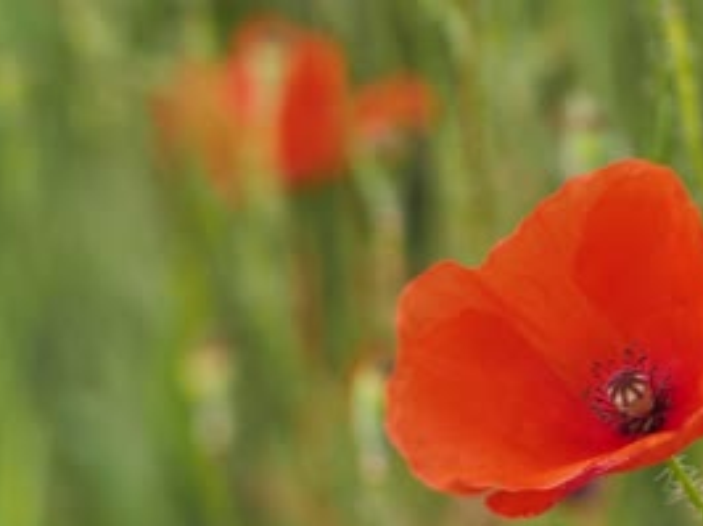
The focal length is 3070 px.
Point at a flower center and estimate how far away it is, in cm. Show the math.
Position in the image: (630, 397)
Endpoints: (595, 368), (662, 424)
Span in the image = √((662 - 595)² + (424 - 368)²) = 87 px
Real span ≈ 1.3 cm
Distance from the camera = focal length × real span / span in the image = 3070 × 1.3 / 87 = 45.9 cm
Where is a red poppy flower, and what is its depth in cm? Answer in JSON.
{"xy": [574, 347], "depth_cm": 48.0}
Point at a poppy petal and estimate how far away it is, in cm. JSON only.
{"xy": [672, 442], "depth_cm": 41.7}
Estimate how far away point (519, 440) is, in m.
0.470
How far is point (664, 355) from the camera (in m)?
0.476
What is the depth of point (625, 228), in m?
0.463
